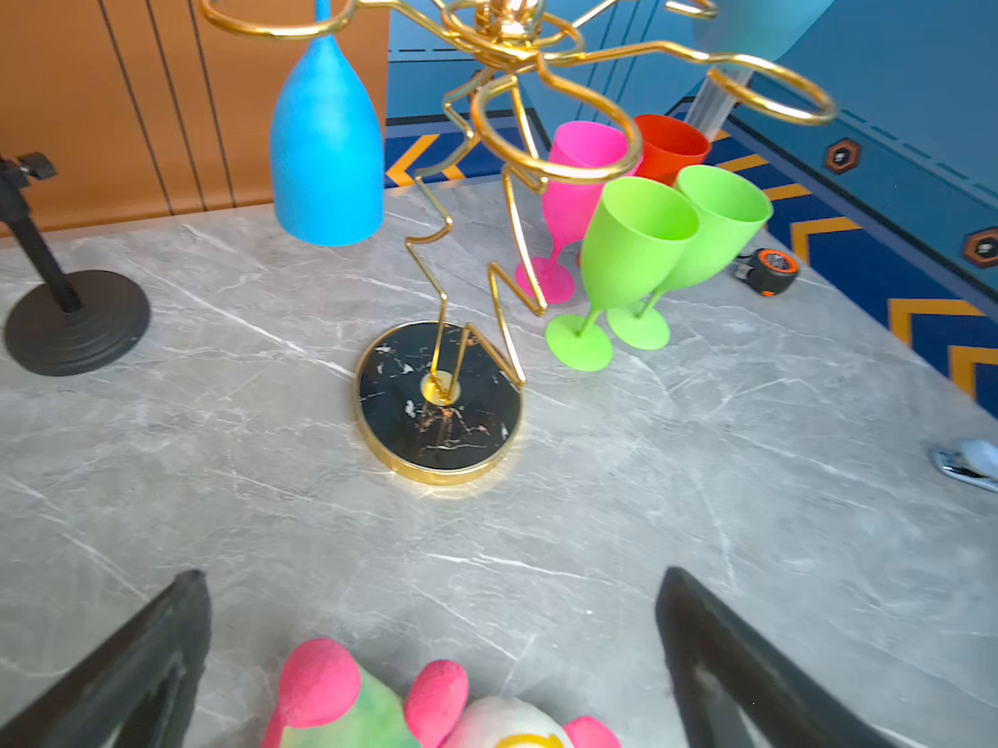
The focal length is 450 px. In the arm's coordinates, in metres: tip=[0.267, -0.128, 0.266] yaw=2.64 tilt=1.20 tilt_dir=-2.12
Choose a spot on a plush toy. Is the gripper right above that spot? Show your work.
Plush toy: pixel (337, 710)
Where the gripper would land: (380, 704)
Gap right in the picture ≈ -0.022 m
Gap up in the picture ≈ -0.003 m
Picture right, in the arm's axes = (cos(yaw), sin(yaw)) = (cos(2.64), sin(2.64)) = (-0.877, 0.481)
Picture up, in the arm's axes = (-sin(yaw), cos(yaw)) = (-0.481, -0.877)
Move = gap right * picture right + gap up * picture up = -0.022 * (-0.877, 0.481) + (-0.003) * (-0.481, -0.877) = (0.021, -0.008) m
Goal = tip + move = (0.267, -0.128) + (0.021, -0.008) = (0.288, -0.136) m
Length of the move = sqrt(0.021^2 + (-0.008)^2) = 0.022 m
Lined up (within 0.02 m)? 0.022 >= 0.02, so no
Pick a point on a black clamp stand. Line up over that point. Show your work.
Black clamp stand: pixel (77, 321)
Where the gripper would land: (380, 704)
Gap right in the picture ≈ -0.286 m
Gap up in the picture ≈ 0.257 m
Picture right, in the arm's axes = (cos(yaw), sin(yaw)) = (cos(2.64), sin(2.64)) = (-0.877, 0.481)
Picture up, in the arm's axes = (-sin(yaw), cos(yaw)) = (-0.481, -0.877)
Move = gap right * picture right + gap up * picture up = -0.286 * (-0.877, 0.481) + 0.257 * (-0.481, -0.877) = (0.127, -0.363) m
Goal = tip + move = (0.267, -0.128) + (0.127, -0.363) = (0.394, -0.491) m
Length of the move = sqrt(0.127^2 + (-0.363)^2) = 0.385 m
Lined up already (within 0.02 m)? 0.385 >= 0.02, so no
